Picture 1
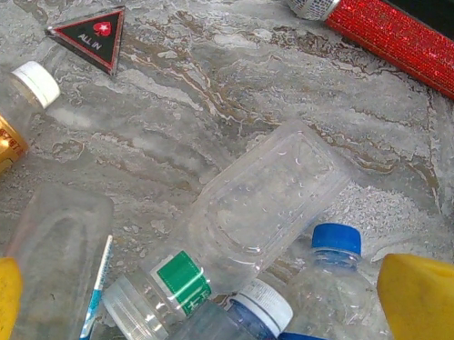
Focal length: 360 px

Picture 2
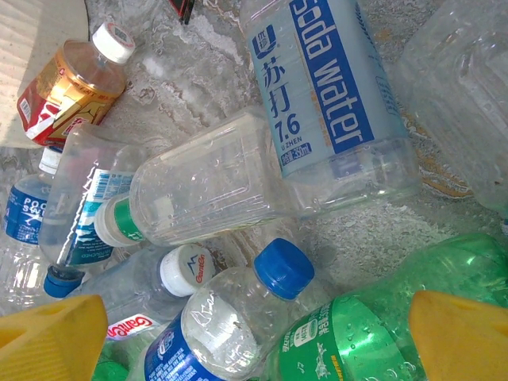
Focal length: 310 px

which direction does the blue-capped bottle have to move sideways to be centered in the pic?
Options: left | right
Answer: left
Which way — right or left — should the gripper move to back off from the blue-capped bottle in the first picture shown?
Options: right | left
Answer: left
